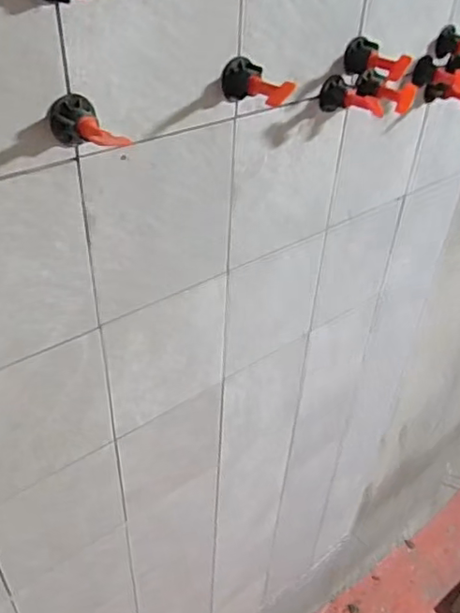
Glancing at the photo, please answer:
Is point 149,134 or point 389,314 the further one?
point 389,314

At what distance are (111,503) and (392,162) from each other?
0.521m

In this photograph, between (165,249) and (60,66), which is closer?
(60,66)

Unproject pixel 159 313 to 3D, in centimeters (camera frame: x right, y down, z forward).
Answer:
(-6.8, 0.7, 56.7)

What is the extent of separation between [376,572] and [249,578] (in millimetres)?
800

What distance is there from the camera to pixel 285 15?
0.506m

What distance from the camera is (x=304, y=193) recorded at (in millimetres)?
639

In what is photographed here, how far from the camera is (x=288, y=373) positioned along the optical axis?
78.9 cm

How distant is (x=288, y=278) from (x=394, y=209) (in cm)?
18.7

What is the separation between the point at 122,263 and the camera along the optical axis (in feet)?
1.665

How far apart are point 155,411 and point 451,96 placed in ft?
1.612

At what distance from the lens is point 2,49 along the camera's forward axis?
0.370 m

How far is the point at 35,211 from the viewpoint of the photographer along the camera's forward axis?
0.428 meters

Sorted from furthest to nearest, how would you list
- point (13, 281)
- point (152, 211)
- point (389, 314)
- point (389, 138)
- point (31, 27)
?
point (389, 314) > point (389, 138) > point (152, 211) > point (13, 281) > point (31, 27)

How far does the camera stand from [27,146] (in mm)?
405

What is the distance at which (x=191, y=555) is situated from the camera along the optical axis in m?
0.855

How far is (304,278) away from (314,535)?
74.6 cm

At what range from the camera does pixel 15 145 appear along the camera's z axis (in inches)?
15.71

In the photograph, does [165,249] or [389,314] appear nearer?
[165,249]

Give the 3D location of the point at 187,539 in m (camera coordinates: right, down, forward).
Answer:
(-0.062, 0.345, 0.829)

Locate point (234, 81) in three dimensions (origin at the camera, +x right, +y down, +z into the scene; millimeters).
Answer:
(4, -178, 494)

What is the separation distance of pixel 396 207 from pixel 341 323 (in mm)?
176

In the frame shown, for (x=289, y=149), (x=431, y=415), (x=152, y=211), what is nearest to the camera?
(x=152, y=211)
